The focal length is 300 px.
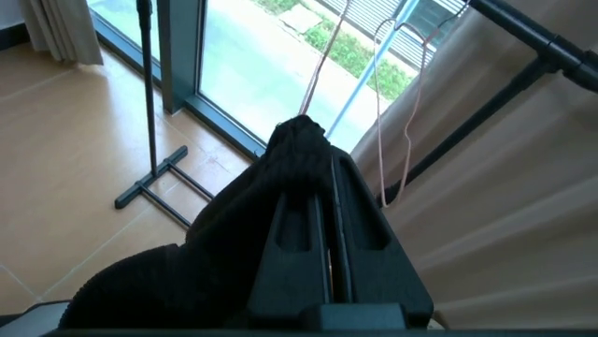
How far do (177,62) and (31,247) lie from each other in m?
0.900

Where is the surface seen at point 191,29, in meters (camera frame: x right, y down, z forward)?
(-0.459, -0.602, 1.285)

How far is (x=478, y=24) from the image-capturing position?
51.8cm

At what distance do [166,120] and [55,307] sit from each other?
3.072ft

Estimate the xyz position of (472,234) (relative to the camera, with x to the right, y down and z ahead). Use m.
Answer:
(0.445, 0.165, 0.765)

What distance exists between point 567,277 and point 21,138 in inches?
73.04

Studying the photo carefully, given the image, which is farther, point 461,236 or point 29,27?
point 29,27

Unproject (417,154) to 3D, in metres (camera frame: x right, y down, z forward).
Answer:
(0.296, -0.036, 0.746)

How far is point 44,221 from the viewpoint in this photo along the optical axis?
1.096m

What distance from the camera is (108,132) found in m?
1.362

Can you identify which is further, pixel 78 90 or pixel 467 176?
pixel 78 90

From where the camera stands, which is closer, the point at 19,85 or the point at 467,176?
the point at 467,176

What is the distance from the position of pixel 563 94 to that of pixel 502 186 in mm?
229

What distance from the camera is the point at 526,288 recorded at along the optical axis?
747 mm

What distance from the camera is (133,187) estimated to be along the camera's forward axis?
1244mm

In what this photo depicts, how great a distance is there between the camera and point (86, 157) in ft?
4.162

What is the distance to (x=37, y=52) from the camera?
1450 mm

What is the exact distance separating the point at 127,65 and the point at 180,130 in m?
0.503

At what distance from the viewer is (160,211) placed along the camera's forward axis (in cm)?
125.9

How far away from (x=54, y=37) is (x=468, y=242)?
72.89 inches

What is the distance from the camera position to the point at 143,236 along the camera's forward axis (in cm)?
118.6
